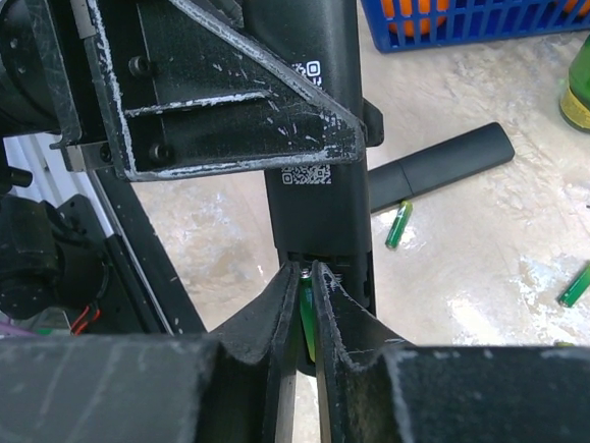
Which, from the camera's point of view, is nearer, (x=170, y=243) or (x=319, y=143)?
(x=319, y=143)

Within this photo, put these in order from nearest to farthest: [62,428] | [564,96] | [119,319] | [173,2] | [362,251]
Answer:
[62,428] → [173,2] → [362,251] → [564,96] → [119,319]

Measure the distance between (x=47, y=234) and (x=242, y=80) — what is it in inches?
11.06

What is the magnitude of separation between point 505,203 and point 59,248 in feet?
1.310

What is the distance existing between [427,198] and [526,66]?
15.9 centimetres

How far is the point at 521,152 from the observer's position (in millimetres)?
348

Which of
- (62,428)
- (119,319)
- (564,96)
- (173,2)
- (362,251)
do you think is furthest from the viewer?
(119,319)

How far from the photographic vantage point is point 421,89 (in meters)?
0.390

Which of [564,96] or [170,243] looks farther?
[170,243]

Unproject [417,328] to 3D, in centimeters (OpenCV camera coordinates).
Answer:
(10.3, 9.0, 33.3)

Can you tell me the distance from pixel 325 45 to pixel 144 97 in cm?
6.4

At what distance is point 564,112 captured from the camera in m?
0.343

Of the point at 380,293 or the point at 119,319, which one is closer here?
the point at 380,293

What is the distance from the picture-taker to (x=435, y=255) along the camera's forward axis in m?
0.345

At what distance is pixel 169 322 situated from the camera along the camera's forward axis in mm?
405

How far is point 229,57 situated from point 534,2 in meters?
0.321

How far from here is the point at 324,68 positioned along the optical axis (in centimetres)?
12.5

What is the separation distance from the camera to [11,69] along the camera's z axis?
0.157 m

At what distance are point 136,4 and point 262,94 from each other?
54 mm

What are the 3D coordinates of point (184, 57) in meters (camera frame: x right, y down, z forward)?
(-0.037, -0.055, 0.134)

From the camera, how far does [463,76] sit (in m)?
0.382

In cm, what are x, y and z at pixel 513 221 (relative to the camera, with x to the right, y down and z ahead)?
(18.6, 0.0, 33.4)

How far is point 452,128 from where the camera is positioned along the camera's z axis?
1.217 ft
